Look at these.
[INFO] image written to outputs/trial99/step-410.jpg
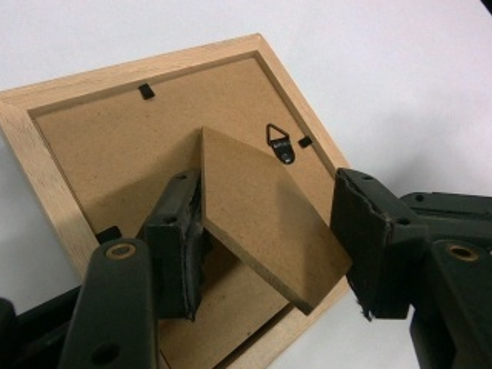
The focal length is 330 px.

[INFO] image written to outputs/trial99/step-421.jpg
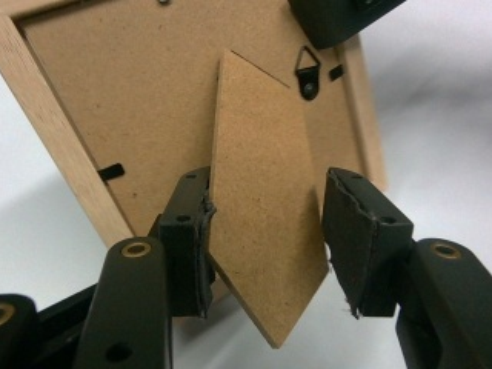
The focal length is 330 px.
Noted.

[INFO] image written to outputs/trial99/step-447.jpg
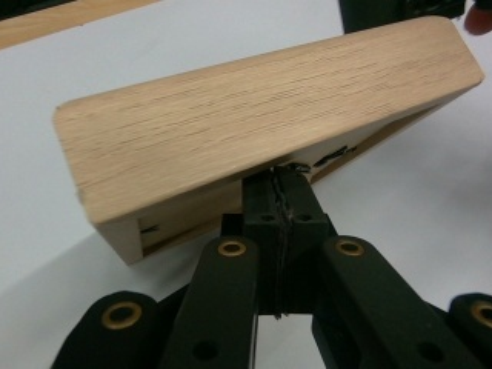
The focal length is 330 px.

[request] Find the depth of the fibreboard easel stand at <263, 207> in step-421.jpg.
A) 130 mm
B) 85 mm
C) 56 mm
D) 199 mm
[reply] B
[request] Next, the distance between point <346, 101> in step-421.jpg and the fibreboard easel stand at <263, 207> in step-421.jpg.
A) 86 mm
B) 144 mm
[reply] A
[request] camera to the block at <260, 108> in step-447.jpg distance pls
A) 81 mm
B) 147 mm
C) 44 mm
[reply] A
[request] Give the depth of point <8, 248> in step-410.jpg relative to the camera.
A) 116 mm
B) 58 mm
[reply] A
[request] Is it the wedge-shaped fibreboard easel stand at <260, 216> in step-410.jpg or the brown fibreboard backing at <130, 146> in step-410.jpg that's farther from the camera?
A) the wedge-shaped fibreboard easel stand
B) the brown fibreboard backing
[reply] B
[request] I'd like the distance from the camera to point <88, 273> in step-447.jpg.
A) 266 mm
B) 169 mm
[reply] B
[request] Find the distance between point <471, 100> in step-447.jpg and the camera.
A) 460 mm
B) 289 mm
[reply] B
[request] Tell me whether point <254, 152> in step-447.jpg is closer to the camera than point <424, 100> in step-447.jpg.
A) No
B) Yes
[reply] B
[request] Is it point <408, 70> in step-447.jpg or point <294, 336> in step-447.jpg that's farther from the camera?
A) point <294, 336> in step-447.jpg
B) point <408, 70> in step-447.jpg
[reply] A
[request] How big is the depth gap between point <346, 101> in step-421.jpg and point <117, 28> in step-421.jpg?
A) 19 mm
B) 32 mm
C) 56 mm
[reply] C
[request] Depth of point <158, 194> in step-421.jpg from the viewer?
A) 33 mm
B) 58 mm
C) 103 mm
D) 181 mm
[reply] C
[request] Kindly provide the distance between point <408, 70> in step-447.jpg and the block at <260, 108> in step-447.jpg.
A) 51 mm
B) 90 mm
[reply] A
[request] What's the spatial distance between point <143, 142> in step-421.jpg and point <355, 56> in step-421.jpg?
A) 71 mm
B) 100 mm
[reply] B
